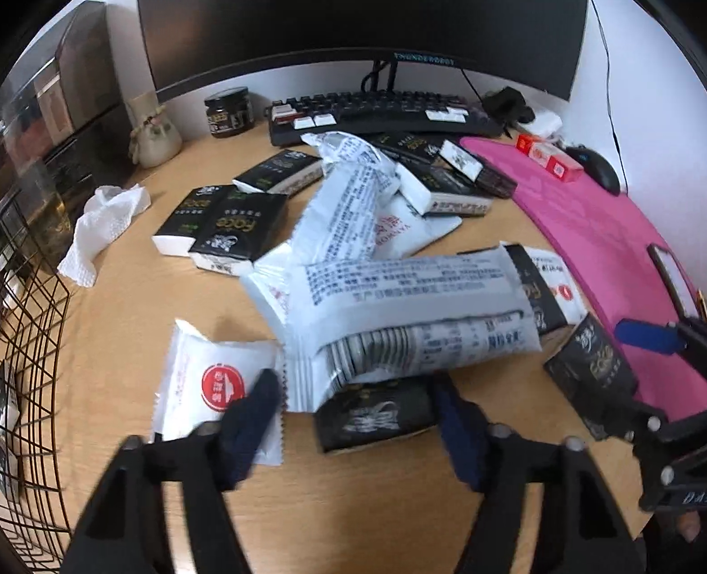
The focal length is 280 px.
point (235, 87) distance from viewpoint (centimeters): 30.4
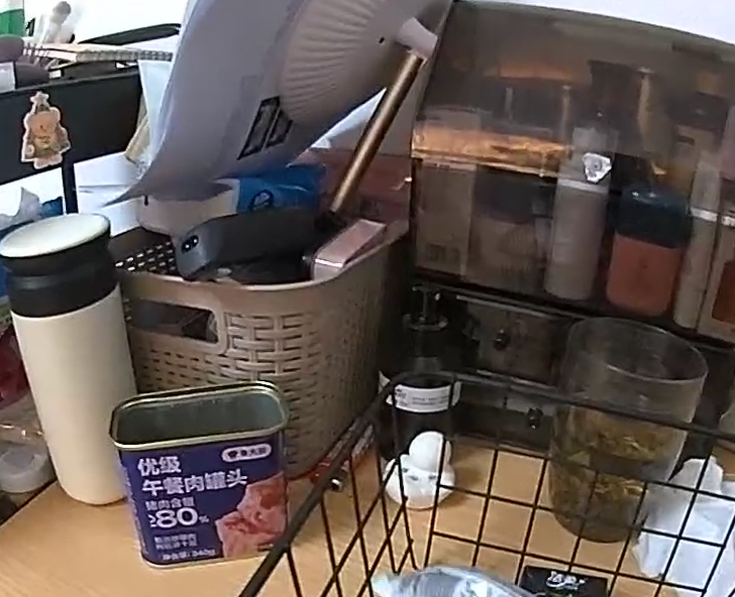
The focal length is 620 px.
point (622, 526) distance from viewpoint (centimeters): 34.3
